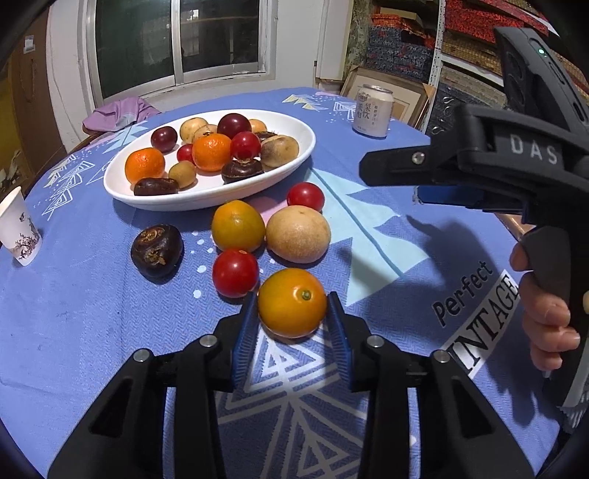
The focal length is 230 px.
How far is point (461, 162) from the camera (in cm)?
5.0
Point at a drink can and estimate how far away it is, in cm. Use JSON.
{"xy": [375, 102], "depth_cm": 29.8}
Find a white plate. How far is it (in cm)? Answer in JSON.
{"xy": [209, 192], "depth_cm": 15.3}
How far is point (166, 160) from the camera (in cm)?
25.4
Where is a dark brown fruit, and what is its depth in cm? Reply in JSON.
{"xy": [156, 250], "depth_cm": 13.7}
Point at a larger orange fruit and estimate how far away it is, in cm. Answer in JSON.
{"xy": [291, 298], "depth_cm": 10.4}
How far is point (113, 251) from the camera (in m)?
0.159
